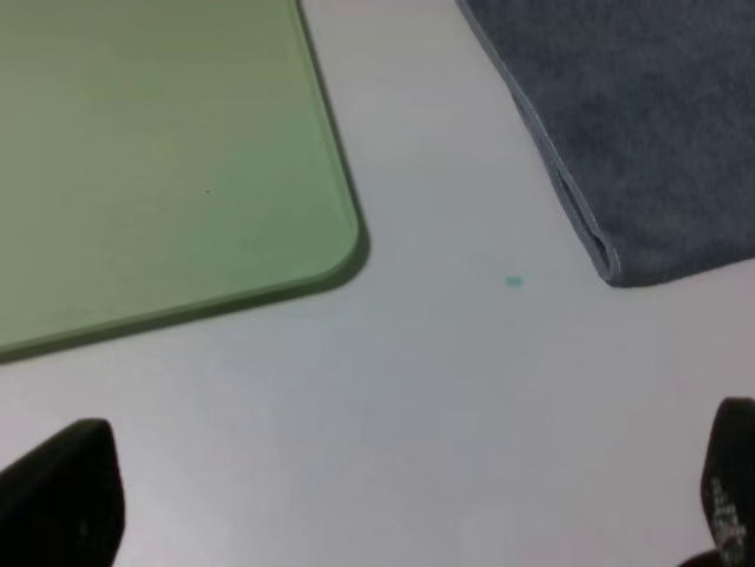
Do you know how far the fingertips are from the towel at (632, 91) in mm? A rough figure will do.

Roughly 426 mm.

